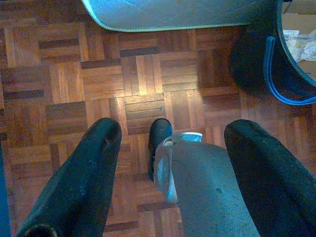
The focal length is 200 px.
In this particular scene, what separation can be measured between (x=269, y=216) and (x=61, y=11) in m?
0.730

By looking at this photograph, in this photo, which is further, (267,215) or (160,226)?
(160,226)

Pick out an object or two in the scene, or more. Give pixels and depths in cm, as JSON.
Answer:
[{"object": "brown parquet floor", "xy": [74, 83], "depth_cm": 61.6}]

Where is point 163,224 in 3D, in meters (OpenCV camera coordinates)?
(0.012, 0.336, 0.634)

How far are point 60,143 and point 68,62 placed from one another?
0.816 feet

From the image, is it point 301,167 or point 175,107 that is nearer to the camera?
point 301,167

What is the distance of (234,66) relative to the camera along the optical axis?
0.607m

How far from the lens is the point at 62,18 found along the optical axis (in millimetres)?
610

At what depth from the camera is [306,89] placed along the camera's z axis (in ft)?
1.294

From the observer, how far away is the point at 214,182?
12.9 cm

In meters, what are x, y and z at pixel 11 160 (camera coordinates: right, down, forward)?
(-0.450, 0.131, 0.607)

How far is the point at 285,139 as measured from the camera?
26.18 inches

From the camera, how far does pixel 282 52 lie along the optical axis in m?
0.362

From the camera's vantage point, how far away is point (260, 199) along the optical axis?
0.072 m

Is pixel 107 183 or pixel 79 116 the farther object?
pixel 79 116

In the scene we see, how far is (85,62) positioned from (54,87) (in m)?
0.122

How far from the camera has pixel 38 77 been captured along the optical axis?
0.611 metres

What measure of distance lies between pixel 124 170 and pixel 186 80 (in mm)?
342
